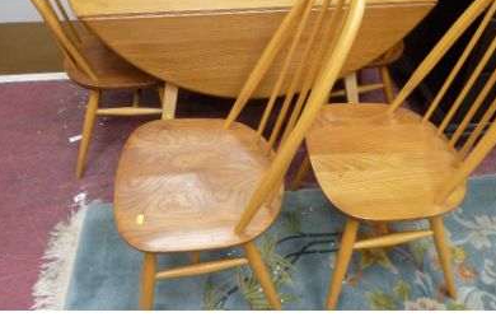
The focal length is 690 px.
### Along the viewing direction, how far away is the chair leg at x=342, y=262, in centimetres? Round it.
162

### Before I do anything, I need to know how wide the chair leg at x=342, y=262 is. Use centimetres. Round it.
3

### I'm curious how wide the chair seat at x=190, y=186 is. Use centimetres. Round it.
35

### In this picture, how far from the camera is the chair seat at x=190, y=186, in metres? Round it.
1.54

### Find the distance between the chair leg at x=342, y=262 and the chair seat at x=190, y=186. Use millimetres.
403

